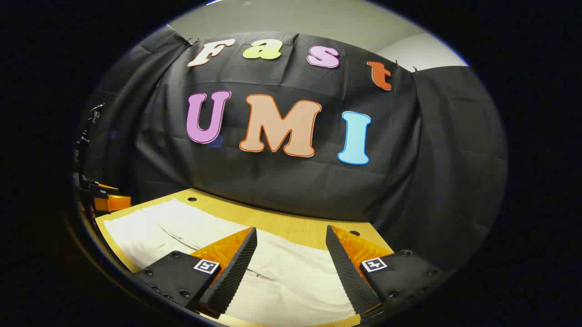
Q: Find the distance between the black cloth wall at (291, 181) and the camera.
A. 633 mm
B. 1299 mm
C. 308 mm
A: A. 633 mm
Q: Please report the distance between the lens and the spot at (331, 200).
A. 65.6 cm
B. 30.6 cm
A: A. 65.6 cm
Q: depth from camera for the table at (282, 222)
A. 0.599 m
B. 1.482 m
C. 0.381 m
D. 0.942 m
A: A. 0.599 m
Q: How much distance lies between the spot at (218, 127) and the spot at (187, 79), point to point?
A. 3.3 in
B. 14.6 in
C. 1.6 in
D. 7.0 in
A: B. 14.6 in
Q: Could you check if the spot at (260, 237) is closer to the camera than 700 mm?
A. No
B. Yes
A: B. Yes
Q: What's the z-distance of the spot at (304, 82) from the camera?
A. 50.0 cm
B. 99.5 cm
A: A. 50.0 cm
